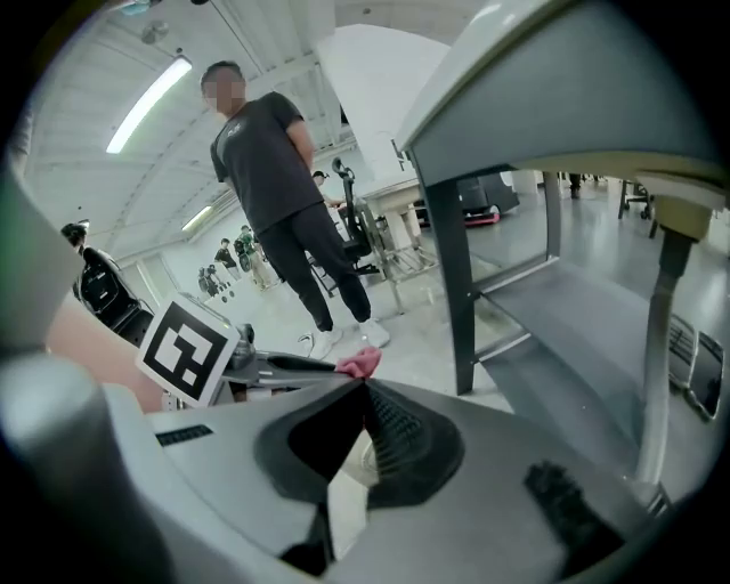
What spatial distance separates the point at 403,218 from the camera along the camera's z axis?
1.080m

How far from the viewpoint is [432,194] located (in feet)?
0.873

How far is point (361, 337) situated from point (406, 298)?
0.452m

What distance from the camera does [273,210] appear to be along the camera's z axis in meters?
0.648

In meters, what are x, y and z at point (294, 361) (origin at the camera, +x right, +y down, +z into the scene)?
(-0.086, 0.077, 0.180)

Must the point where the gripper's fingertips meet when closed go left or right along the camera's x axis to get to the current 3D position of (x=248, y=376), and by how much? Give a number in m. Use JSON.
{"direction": "left", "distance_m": 0.084}

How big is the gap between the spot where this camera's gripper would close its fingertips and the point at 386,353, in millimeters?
822

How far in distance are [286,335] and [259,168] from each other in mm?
1317

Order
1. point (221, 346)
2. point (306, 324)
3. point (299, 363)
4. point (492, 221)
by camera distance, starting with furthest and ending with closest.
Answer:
point (306, 324) → point (492, 221) → point (299, 363) → point (221, 346)

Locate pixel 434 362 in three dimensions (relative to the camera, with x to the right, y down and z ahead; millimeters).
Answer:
(287, 306, 715)

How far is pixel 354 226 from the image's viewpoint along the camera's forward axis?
58.62 inches

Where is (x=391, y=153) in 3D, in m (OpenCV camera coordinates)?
(0.189, -1.213, 1.232)

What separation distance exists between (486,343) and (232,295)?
10.080ft

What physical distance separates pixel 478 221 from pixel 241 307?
319.0 cm

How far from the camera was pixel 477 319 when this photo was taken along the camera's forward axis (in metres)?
0.812

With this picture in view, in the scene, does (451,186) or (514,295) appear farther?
(514,295)

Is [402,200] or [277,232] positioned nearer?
[277,232]

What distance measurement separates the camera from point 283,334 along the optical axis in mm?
1495

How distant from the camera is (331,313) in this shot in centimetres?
153.2

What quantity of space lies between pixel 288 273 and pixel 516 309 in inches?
36.69

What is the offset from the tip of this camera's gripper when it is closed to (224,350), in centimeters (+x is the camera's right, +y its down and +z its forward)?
(-9.2, -1.5, -1.4)

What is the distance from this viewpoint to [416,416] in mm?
63

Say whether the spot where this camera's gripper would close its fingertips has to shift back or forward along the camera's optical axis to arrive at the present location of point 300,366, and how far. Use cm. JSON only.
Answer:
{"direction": "forward", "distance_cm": 7.4}

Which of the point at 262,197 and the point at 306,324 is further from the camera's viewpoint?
the point at 306,324

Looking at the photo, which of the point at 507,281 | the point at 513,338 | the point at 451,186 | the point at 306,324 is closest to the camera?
the point at 451,186

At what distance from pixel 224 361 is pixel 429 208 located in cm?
34.0

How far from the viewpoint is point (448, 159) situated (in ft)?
0.543
